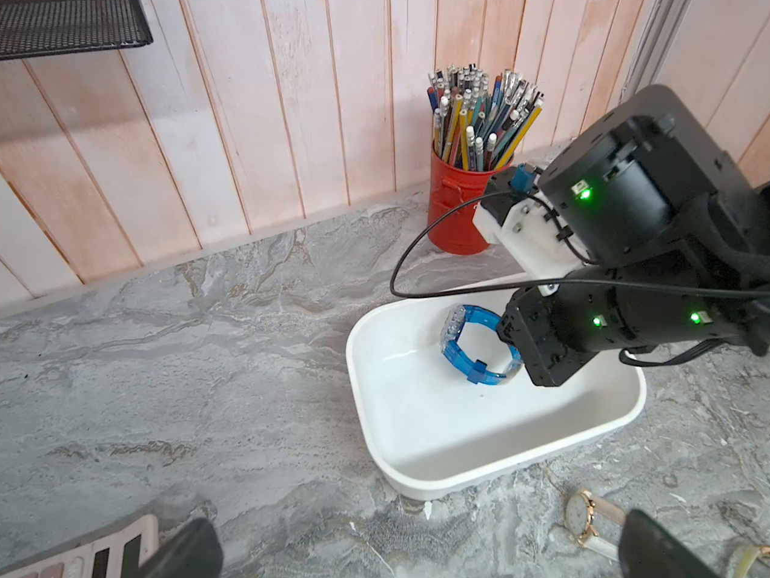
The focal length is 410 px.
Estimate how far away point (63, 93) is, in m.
0.38
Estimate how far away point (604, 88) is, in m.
0.71
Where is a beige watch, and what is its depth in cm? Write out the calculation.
Position in the image: (596, 518)
Endpoints: (585, 547), (606, 500)
Span in the image = sqrt((606 - 585)**2 + (547 - 500)**2) = 51 px
True span ~ 4.1 cm
Depth = focal length * true span / span in the image = 410 * 4.1 / 51 = 33.0 cm
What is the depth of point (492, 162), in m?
0.44
